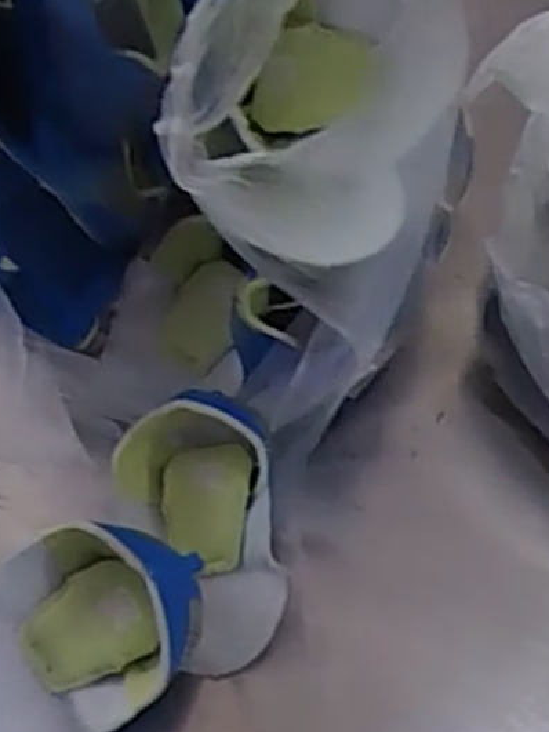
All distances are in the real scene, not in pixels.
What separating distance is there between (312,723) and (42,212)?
402 millimetres

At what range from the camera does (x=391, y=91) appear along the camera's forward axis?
67.0 cm

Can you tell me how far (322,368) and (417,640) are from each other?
8.13 inches

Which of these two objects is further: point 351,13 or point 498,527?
point 498,527

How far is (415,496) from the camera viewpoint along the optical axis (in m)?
0.800

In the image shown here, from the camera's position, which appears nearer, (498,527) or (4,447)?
(4,447)

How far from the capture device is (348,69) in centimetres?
68.4

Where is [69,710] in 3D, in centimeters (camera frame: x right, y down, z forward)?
(-13.6, 22.9, 65.7)

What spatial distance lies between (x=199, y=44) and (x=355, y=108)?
0.490ft

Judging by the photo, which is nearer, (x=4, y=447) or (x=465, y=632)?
(x=4, y=447)

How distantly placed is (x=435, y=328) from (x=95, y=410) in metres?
0.345

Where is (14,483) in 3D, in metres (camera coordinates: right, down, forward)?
(-0.197, 0.089, 0.760)

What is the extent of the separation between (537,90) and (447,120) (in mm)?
61

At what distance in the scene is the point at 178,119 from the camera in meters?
0.601

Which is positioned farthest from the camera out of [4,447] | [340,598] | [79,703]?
[340,598]

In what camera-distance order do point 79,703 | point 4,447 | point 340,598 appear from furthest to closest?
point 340,598 > point 79,703 > point 4,447

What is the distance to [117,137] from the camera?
717mm

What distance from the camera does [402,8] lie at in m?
0.605

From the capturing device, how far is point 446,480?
2.661 feet

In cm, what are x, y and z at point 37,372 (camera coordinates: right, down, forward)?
(-17.0, 0.6, 72.5)

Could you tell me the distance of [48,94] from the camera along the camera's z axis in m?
0.699

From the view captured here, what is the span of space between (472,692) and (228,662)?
0.170 meters

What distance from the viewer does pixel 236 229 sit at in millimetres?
602
